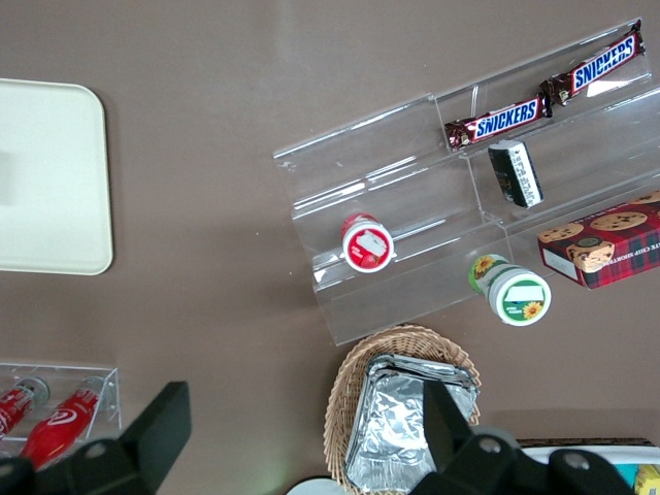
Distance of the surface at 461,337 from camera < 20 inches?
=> Nope
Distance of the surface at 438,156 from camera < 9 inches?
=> Nope
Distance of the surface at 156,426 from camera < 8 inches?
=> Yep
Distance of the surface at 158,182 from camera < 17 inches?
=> Nope
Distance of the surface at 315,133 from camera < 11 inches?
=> Nope
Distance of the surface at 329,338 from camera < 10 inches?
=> Nope
